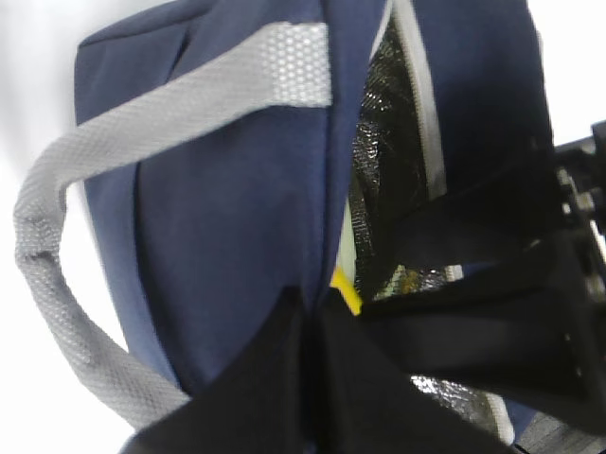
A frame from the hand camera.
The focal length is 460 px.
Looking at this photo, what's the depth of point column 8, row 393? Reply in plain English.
Relative to the camera, point column 8, row 393 sits at a depth of 0.262 meters.
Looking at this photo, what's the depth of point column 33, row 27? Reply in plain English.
Relative to the camera, point column 33, row 27 sits at a depth of 0.263 meters.
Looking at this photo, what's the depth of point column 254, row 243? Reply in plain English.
Relative to the camera, point column 254, row 243 sits at a depth of 0.125 meters.
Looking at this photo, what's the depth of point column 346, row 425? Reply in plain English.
Relative to the camera, point column 346, row 425 sits at a depth of 0.064 meters.
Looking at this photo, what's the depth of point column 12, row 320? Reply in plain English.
Relative to the camera, point column 12, row 320 sits at a depth of 0.262 meters.
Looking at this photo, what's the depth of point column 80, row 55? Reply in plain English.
Relative to the camera, point column 80, row 55 sits at a depth of 0.262 meters.
